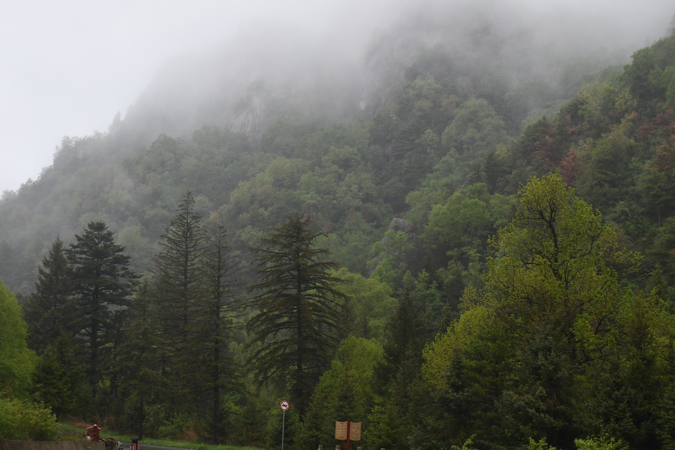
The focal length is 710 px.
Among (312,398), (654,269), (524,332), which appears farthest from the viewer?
(654,269)

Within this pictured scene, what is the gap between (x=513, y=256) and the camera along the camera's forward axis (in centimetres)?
3764

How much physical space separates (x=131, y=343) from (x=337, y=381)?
706 inches

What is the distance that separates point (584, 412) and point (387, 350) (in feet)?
86.2

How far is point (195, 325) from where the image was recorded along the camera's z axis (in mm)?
53666

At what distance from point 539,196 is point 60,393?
123 ft

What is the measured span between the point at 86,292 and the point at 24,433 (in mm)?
47958

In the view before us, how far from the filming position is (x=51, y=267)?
74882 mm

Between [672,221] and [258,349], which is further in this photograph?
[672,221]

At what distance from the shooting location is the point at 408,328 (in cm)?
5508

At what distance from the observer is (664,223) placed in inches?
3000

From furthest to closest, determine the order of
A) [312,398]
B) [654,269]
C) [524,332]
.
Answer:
[654,269] > [312,398] > [524,332]

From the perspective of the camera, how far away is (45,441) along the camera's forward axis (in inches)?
877

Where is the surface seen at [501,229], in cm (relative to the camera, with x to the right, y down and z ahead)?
(908, 25, 3938)

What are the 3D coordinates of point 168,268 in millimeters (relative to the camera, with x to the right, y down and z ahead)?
(-15585, 3965, 65145)

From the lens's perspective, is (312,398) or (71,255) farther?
(71,255)

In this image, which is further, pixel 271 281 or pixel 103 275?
pixel 103 275

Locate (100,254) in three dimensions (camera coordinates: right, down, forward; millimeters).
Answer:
(-23294, 2853, 69222)

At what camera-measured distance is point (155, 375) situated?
56.7 m

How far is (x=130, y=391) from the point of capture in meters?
60.5

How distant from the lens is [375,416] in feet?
136

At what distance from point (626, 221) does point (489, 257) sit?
46439 mm

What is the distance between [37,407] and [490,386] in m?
21.4
